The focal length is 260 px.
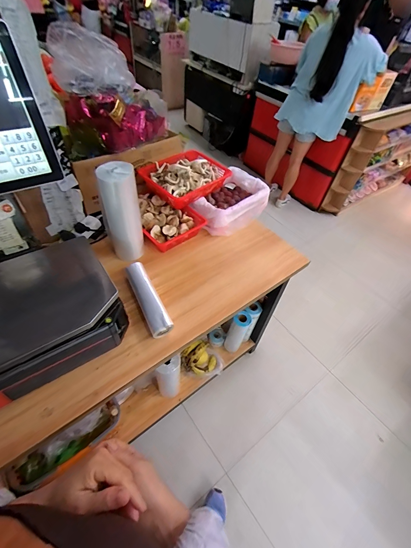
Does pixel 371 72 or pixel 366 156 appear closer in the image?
pixel 371 72

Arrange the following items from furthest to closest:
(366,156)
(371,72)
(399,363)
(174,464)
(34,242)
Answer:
(366,156), (371,72), (399,363), (174,464), (34,242)

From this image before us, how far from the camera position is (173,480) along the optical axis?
121.0 cm

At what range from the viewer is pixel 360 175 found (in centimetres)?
227.1

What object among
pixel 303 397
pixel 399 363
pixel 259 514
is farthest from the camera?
pixel 399 363

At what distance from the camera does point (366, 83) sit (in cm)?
187.2

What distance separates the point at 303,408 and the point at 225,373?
0.442 metres

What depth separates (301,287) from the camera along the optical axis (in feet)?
6.236

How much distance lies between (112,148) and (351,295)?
182.5 centimetres

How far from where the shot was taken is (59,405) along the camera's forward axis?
0.608 meters

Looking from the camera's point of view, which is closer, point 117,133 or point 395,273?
point 117,133

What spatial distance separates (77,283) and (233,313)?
0.494m

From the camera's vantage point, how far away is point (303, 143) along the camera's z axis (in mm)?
2199

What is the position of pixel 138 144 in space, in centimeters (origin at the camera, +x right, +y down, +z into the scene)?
(-23.8, -45.7, 92.9)

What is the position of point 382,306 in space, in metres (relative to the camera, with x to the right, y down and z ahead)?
(1.256, 0.232, 1.864)

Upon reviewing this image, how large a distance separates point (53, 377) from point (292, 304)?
1530mm

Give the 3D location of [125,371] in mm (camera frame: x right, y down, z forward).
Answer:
(-204, 247, 666)

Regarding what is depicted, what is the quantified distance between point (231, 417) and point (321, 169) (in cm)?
212.9

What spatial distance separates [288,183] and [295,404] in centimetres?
191.7

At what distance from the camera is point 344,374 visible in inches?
60.07

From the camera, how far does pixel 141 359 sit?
68.9 cm

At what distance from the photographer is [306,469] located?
1.229 m

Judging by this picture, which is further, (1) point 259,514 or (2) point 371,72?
(2) point 371,72
